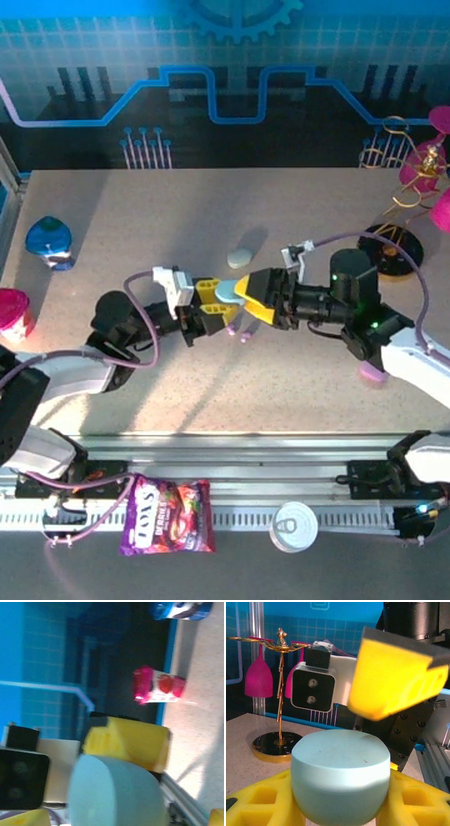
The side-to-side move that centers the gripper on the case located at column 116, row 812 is 0.4 cm left.
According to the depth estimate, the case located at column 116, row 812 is 7.8 cm from the camera.
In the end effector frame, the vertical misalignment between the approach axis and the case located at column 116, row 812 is 1.4 cm up.
